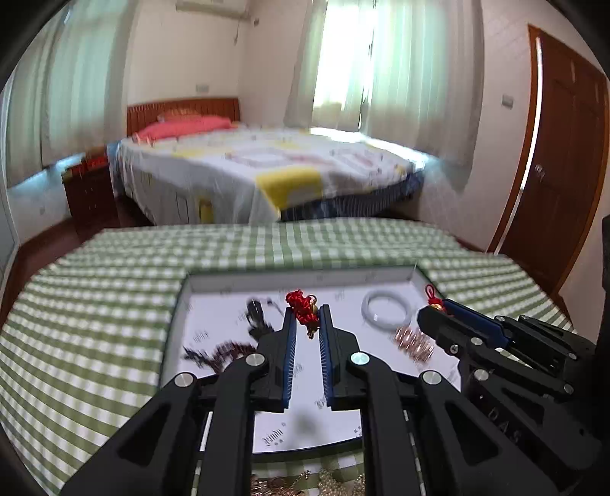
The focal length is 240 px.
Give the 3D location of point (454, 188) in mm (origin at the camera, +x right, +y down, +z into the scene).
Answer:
(1068, -491, 1414)

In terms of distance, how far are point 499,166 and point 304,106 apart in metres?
1.655

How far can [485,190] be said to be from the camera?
126.2 centimetres

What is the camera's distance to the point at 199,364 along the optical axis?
0.200 metres

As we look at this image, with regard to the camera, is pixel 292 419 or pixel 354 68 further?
pixel 354 68

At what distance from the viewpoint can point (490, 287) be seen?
358mm

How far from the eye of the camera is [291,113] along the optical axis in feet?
6.241

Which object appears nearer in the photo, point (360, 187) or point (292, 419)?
point (292, 419)

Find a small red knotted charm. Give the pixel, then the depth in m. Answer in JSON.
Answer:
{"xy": [301, 303], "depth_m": 0.113}

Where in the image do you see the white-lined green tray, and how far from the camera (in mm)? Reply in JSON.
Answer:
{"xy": [177, 319], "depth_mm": 218}

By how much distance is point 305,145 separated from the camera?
1.103 m

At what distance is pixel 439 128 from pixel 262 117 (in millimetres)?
1823

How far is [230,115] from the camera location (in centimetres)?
232.0

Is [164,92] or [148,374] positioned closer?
[148,374]

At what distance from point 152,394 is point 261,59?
2.914 meters

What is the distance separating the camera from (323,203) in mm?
678

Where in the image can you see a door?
(561, 153)

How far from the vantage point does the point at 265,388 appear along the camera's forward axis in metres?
0.065

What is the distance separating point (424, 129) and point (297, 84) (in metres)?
1.210

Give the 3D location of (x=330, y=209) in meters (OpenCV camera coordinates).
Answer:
(0.070, -0.143, 0.706)
